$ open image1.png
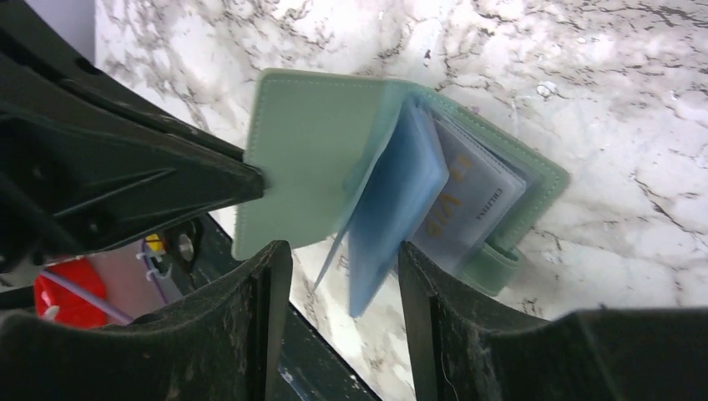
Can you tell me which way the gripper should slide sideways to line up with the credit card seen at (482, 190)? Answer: right
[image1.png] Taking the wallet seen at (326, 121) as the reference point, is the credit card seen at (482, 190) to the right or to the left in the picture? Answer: right
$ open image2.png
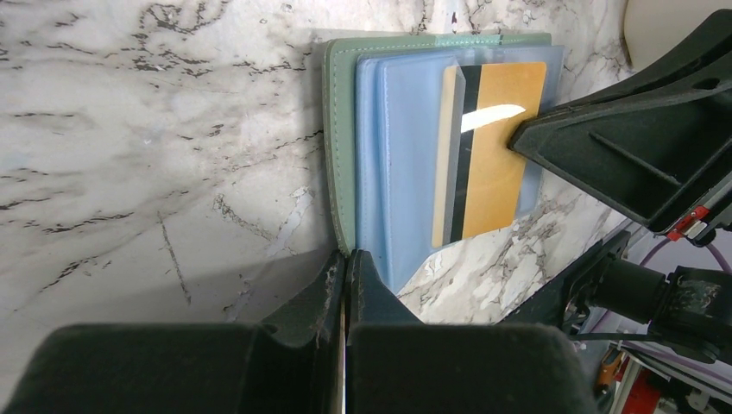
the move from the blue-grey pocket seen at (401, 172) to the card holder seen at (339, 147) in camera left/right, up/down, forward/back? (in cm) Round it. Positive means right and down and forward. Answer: -2, -1, -2
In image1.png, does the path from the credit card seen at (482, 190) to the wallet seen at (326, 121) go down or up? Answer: up
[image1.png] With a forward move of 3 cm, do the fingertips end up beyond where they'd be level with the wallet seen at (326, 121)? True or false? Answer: false
